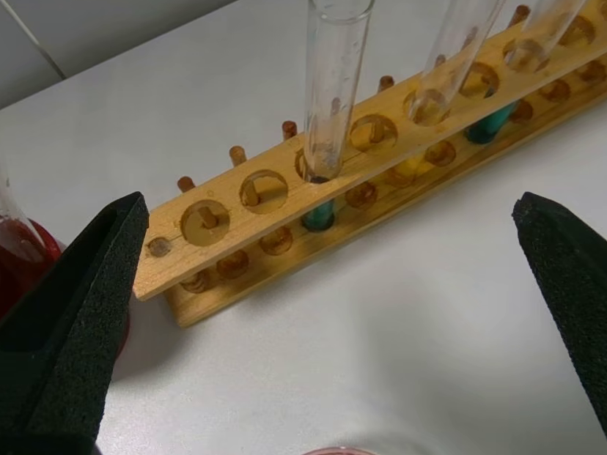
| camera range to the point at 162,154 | 325 millimetres |
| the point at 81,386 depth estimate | 81 millimetres |
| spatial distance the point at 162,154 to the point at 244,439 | 191 millimetres |
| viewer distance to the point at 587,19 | 242 millimetres |
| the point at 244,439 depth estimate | 261 millimetres |
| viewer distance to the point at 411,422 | 260 millimetres |
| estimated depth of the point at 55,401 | 71 millimetres |
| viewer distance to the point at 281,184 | 224 millimetres |
